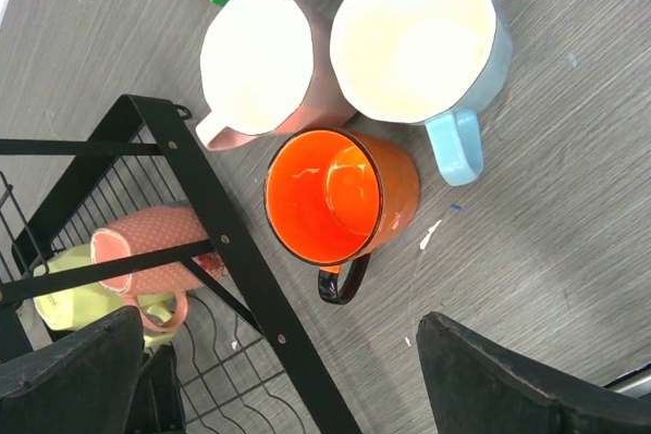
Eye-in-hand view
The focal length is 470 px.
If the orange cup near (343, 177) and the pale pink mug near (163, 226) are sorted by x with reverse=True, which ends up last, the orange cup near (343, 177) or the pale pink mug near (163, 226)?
The pale pink mug.
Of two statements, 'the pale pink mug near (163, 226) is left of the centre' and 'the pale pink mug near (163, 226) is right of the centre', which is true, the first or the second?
The first.
